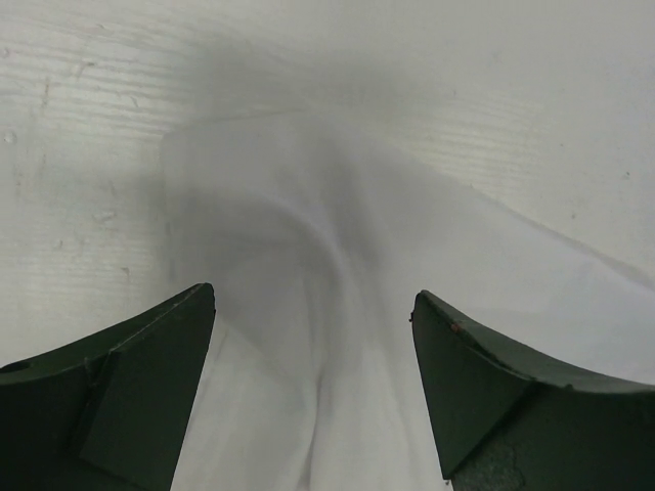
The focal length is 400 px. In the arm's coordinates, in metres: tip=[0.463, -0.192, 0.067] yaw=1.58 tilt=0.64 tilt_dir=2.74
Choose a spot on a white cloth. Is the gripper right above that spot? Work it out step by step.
White cloth: pixel (317, 230)
Spot straight below the gripper: (288, 257)
Gap right in the picture: about 0.014 m
Gap up in the picture: about 0.013 m
Picture right, in the arm's axes = (cos(yaw), sin(yaw)) = (cos(1.58), sin(1.58)) = (-0.009, 1.000)
Picture up, in the arm's axes = (-sin(yaw), cos(yaw)) = (-1.000, -0.009)
Move = gap right * picture right + gap up * picture up = 0.014 * (-0.009, 1.000) + 0.013 * (-1.000, -0.009) = (-0.013, 0.014) m
New position = tip + move = (0.463, -0.192) + (-0.013, 0.014) = (0.450, -0.178) m
Distance to move = sqrt((-0.013)^2 + 0.014^2) = 0.019 m
Lined up (within 0.02 m)? 0.019 < 0.02, so yes
